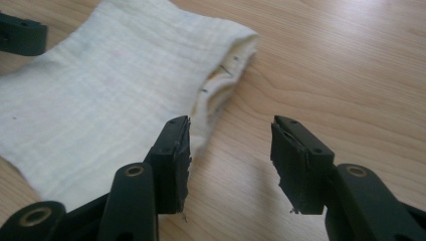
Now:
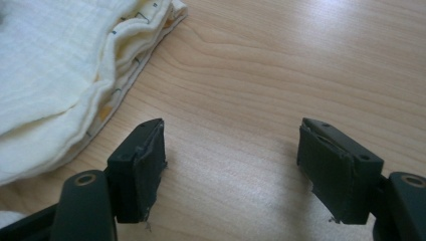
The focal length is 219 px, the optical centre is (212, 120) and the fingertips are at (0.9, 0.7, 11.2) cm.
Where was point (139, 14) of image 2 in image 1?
[221, 68]
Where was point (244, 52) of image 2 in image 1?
[315, 101]
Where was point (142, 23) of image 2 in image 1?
[227, 78]
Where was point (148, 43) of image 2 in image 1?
[228, 94]
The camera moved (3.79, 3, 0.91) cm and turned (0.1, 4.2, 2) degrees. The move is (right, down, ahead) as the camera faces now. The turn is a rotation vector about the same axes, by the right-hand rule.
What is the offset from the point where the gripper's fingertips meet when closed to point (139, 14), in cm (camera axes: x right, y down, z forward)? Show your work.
Match in image 1: (221, 68)
Lens distortion: small
Without the rotation = (221, 68) rotated by (-0.1, -4.2, -2) degrees = (203, 68)
Disparity in x = 203 - 139 = 64 px
Pixels from centre = 203 - 212 = -9 px
Depth = (focal length × move right - pixels from centre × move ahead) / disparity = (219 × 3.79 - (-9) × 0.91) / 64 = (830.01 - (-8.19)) / 64 = 838.2 / 64 = 13.1 cm
Right of the camera = (x - centre x) × depth / focal length = (139 - 212) × 13.1 / 219 = -4.4 cm
Down from the camera = (y - centre y) × depth / focal length = (14 - 120) × 13.1 / 219 = -6.3 cm
From the fingertips = (right, down, depth) - fingertips = (-4.4, -6.3, 13.1) - (0.9, 0.7, 11.2) = (-5.3, -7.0, 1.9) cm
Would the fingertips close on that exact spot? no
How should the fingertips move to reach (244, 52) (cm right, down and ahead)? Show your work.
Match in image 1: (315, 101)
Lens distortion: small
Without the rotation = (315, 101) rotated by (-0.1, -4.2, -2) degrees = (295, 99)
Disparity in x = 295 - 244 = 51 px
Pixels from centre = 295 - 212 = 83 px
Depth = (focal length × move right - pixels from centre × move ahead) / disparity = (219 × 3.79 - 83 × 0.91) / 51 = (830.01 - 75.53) / 51 = 754.48 / 51 = 14.8 cm
Right of the camera = (x - centre x) × depth / focal length = (244 - 212) × 14.8 / 219 = 2.2 cm
Down from the camera = (y - centre y) × depth / focal length = (52 - 120) × 14.8 / 219 = -4.6 cm
From the fingertips = (right, down, depth) - fingertips = (2.2, -4.6, 14.8) - (0.9, 0.7, 11.2) = (1.3, -5.3, 3.6) cm
Would the fingertips close on that exact spot? no
